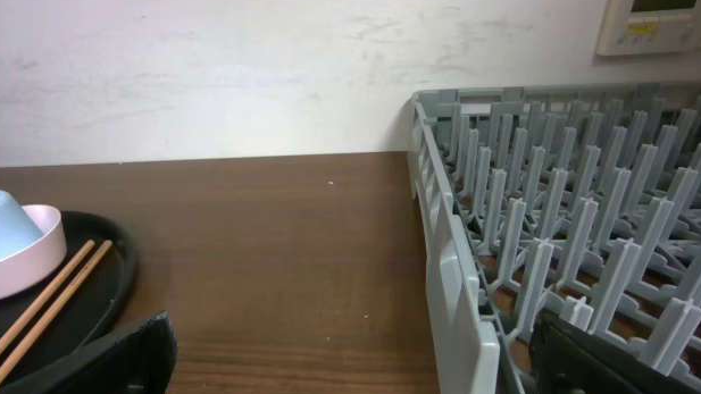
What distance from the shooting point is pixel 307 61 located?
0.55 meters

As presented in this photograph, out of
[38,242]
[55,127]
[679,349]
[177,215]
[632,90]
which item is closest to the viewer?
[679,349]

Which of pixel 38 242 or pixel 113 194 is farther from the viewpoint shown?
pixel 113 194

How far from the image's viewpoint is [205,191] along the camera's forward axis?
52.9 centimetres

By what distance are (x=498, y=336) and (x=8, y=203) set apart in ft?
1.46

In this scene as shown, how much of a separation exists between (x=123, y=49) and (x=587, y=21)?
0.68 meters

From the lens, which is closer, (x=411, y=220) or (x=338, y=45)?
(x=411, y=220)

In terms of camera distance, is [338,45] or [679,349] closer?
[679,349]

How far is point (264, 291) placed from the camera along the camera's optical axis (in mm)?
346

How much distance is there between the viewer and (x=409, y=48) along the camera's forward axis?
53.4 centimetres

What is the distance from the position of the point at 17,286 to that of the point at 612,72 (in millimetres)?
782

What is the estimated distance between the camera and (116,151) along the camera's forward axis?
2.082 ft

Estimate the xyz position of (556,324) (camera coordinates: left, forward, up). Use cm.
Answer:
(-4.7, 8.5, -2.9)

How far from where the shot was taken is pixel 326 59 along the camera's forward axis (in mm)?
546

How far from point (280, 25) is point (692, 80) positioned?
23.52 inches

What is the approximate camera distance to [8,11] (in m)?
0.53

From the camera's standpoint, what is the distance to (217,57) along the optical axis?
551 mm

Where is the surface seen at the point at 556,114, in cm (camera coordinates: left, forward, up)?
(-30.8, 54.9, 12.4)

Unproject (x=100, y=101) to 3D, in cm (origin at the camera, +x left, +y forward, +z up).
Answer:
(40.7, 59.1, 15.6)

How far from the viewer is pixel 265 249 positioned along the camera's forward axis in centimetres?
40.2

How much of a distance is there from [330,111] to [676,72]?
51.4cm

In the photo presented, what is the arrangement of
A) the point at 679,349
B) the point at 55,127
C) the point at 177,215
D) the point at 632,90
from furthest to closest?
the point at 55,127 > the point at 632,90 > the point at 177,215 > the point at 679,349

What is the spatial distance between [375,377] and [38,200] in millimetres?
566
